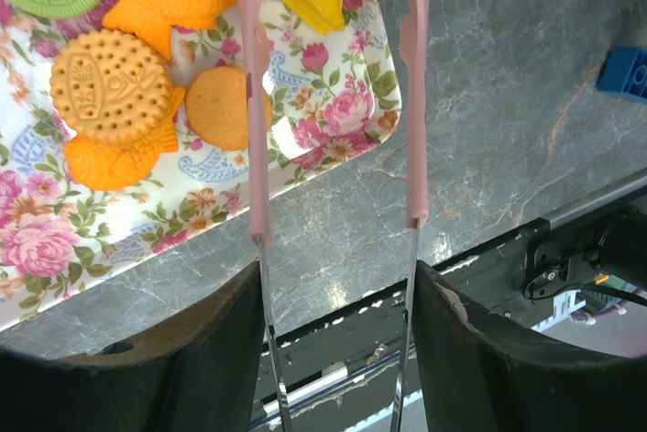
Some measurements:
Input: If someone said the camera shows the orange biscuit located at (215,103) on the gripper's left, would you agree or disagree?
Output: agree
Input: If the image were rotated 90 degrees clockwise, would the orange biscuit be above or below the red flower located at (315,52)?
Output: above
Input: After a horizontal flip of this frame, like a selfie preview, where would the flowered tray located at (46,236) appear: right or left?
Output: right
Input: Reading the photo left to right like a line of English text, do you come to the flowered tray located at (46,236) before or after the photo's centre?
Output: before
